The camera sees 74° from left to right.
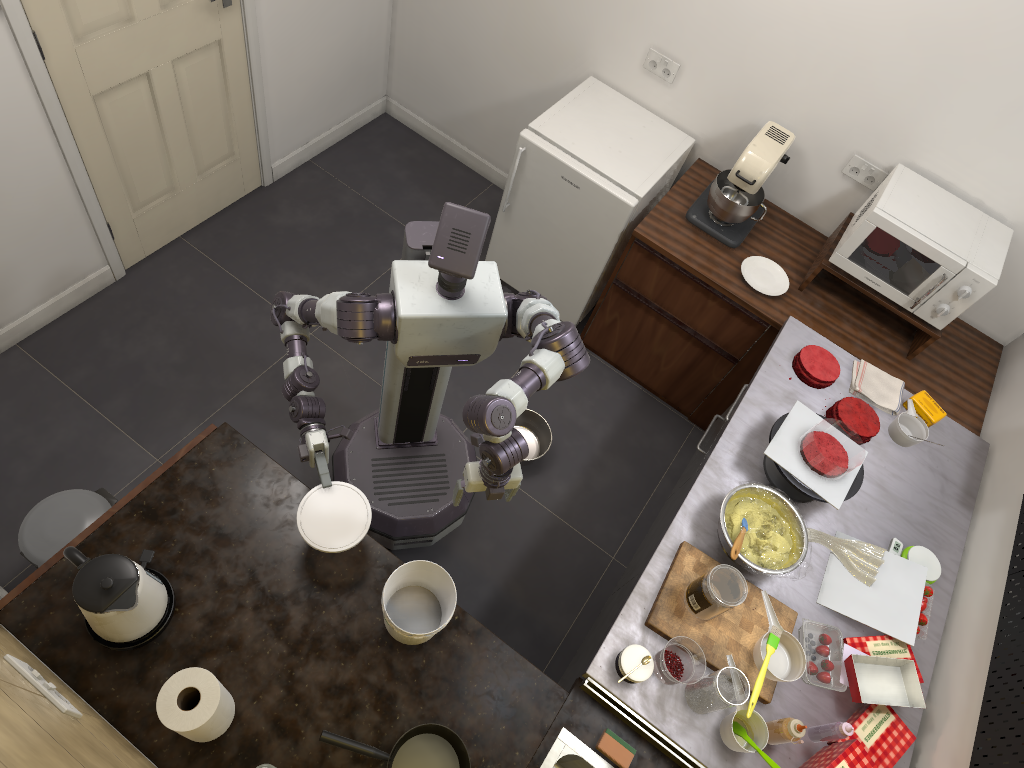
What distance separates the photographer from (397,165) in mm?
3645

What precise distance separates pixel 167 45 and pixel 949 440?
3078 millimetres

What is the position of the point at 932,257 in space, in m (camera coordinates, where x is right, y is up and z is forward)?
(1.415, 0.426, 2.276)

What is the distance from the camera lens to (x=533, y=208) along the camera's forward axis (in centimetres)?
289.1

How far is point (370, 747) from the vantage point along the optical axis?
1.428 metres

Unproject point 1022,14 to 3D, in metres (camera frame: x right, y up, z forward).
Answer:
(1.552, 1.123, 2.056)

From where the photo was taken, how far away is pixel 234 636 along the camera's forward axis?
61.29 inches

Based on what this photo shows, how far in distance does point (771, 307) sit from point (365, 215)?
1.997m

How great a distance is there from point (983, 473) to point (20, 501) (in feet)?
10.809

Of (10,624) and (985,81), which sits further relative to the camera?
(985,81)

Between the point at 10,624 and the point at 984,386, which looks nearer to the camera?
the point at 10,624

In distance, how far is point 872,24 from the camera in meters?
2.287

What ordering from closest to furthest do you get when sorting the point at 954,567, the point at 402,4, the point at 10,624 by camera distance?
the point at 10,624 → the point at 954,567 → the point at 402,4

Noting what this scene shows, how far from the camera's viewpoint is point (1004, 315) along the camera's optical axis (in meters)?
2.656

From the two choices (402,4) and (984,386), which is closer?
(984,386)

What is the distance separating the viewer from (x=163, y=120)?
262.5cm

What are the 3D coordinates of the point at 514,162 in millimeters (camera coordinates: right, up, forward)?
(10, 912, 2786)

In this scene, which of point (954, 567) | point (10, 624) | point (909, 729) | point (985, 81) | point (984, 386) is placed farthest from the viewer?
point (984, 386)

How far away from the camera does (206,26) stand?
253.3 cm

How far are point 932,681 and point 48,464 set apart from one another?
9.582ft

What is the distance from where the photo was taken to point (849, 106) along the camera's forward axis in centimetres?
248.9

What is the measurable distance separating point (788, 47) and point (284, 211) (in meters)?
2.312

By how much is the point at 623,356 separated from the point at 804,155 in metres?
1.110
